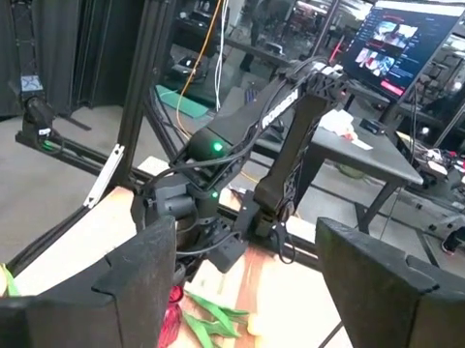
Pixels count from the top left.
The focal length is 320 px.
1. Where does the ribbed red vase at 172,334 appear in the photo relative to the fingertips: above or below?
In the photo, the ribbed red vase at 172,334 is below the fingertips.
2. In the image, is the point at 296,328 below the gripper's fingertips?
Yes.
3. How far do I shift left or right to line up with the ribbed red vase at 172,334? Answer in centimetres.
For the ribbed red vase at 172,334: 8.2 centimetres to the left.
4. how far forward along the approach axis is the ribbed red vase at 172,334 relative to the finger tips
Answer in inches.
10.0 inches or so.
